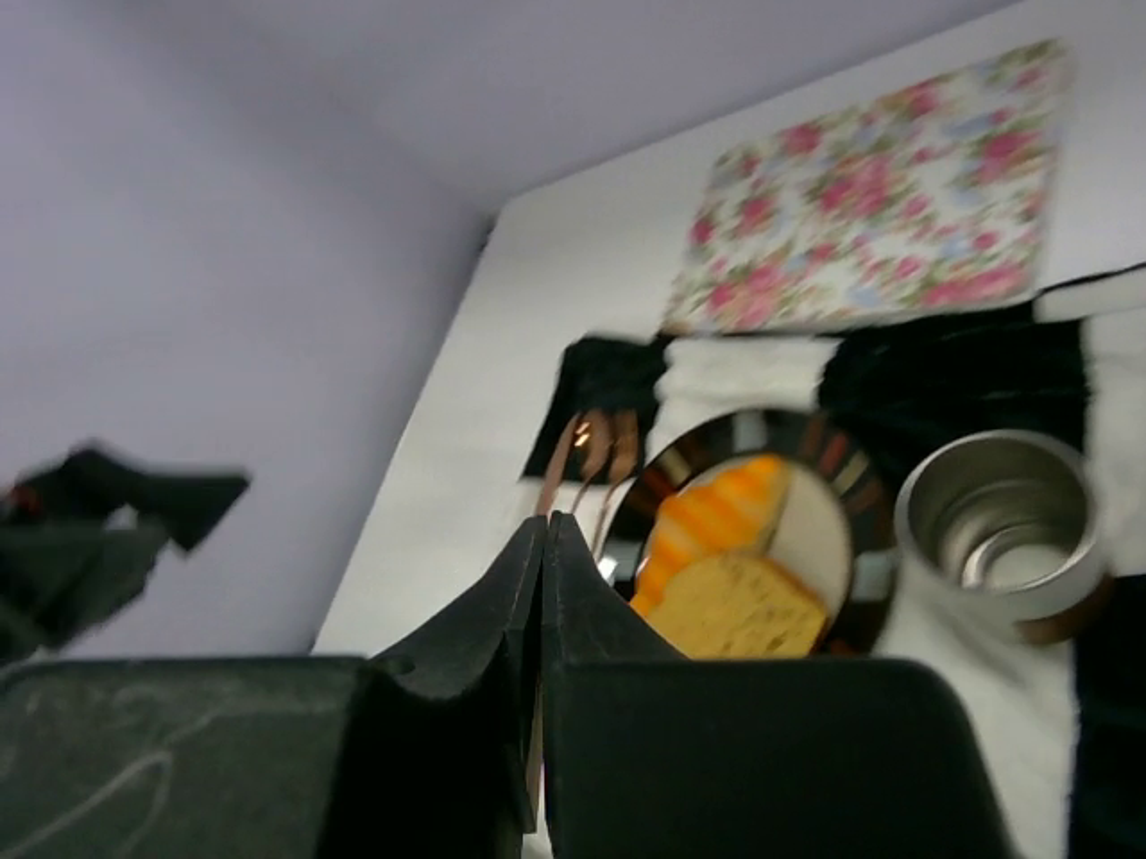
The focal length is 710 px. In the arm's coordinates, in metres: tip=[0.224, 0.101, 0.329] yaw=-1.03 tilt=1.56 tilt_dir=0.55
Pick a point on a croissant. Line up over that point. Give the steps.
Croissant: pixel (711, 519)
Spot straight below the gripper: (994, 775)
Error right in the image ≈ -0.101 m
Error up in the image ≈ 0.159 m
Image right, in the arm's axes = (cos(yaw), sin(yaw)) = (cos(-1.03), sin(-1.03)) = (0.515, -0.857)
Image up, in the arm's axes = (-sin(yaw), cos(yaw)) = (0.857, 0.515)
Move = error right · image right + error up · image up = -0.101 · (0.515, -0.857) + 0.159 · (0.857, 0.515) = (0.084, 0.168) m
Target = tip + move = (0.224, 0.101) + (0.084, 0.168) = (0.308, 0.269) m
Distance to move = √(0.084² + 0.168²) = 0.188 m
Lined up before the move (within 0.02 m)? 0.188 ≥ 0.02, so no
